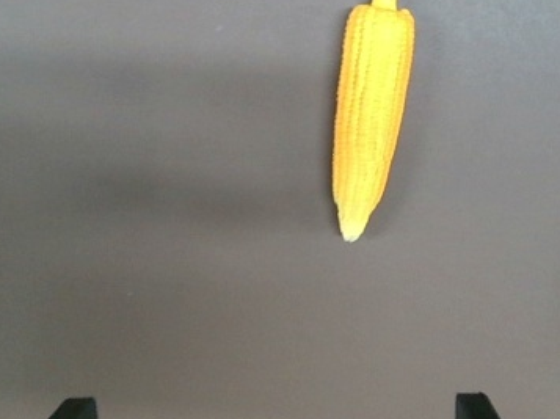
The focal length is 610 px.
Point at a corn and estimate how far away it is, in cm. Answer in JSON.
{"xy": [374, 101], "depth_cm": 43.6}
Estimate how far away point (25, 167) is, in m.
0.505
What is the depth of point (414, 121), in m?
0.479
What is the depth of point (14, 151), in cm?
50.2
